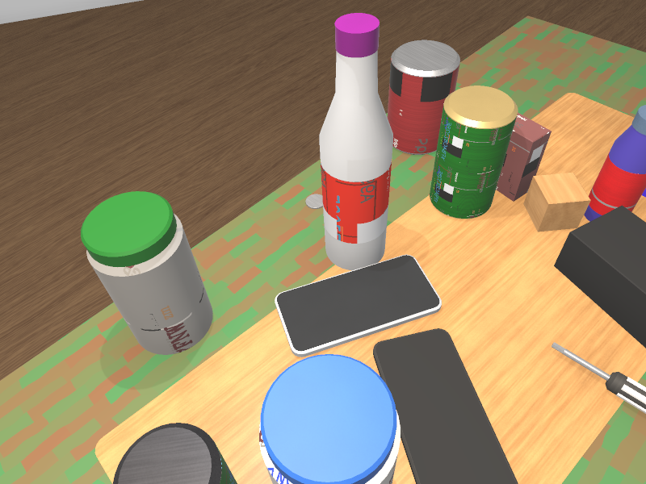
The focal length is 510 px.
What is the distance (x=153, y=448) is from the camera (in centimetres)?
25.5

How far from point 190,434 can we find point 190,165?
1.80 m

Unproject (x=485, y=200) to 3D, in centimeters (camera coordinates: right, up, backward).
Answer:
(16.5, 4.2, -51.5)

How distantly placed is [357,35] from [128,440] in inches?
13.48

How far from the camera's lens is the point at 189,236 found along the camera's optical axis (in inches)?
67.24

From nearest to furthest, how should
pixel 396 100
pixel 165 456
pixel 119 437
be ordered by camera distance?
pixel 165 456, pixel 119 437, pixel 396 100

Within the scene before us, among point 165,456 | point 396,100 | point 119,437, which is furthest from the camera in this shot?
point 396,100

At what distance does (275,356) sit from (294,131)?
68.20 inches

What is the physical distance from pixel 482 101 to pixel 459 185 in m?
0.08

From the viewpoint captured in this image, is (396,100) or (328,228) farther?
(396,100)

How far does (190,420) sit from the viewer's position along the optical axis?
40.2 centimetres

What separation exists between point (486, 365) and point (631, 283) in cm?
13.5

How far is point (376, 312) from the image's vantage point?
17.79 inches

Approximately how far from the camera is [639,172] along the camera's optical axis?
46.1cm

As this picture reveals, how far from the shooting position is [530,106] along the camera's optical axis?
66.4cm

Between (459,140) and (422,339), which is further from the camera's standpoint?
(459,140)

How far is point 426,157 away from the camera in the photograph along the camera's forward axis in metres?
0.60

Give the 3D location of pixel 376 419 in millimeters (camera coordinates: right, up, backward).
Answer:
(29, -95, -270)

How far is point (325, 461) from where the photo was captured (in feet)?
0.84

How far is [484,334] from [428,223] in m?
0.14

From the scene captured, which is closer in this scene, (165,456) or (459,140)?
(165,456)

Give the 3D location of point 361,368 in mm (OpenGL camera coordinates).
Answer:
(22, -72, -290)

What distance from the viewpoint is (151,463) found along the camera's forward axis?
25.0 centimetres
